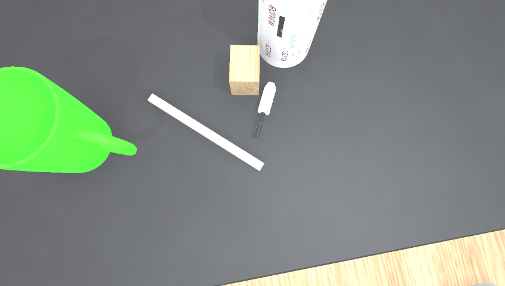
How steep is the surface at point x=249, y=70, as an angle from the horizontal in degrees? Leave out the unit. 0
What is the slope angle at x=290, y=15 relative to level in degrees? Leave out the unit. 90
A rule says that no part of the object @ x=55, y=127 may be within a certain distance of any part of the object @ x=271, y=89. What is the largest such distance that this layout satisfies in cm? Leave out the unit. 12
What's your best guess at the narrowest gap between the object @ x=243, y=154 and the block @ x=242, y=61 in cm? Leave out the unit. 5
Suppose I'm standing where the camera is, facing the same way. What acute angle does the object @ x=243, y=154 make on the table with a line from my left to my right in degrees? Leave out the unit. 32
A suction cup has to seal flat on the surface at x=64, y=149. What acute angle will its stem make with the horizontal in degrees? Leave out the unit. 3
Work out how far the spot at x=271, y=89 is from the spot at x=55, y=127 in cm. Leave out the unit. 21
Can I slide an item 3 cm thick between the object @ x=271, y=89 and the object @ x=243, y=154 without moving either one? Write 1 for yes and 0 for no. 0
